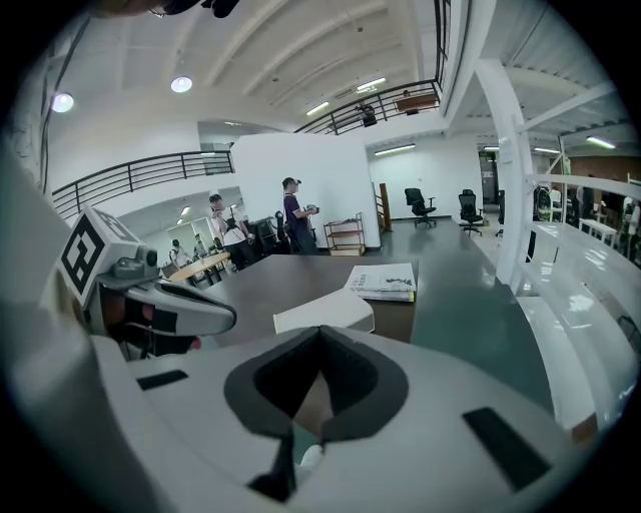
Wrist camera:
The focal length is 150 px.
### For this image, determine the depth of the box at (326, 311). Measure in m.
0.40 metres

### For this image, determine the depth of pixel (443, 197). Measure in m.
3.57 metres

### For this image, determine the depth of pixel (393, 151). Measure in m.
3.77 metres

### For this image, determine the depth of pixel (380, 345). Measure in m.
0.07 metres

### For this image, determine the depth of pixel (207, 237). Measure in m.
4.36 metres

### For this image, determine the depth of pixel (435, 269). Measure in m.
1.79 metres

### What depth would a depth sensor at the camera report for pixel (412, 201)? Measure in m.
3.86 metres

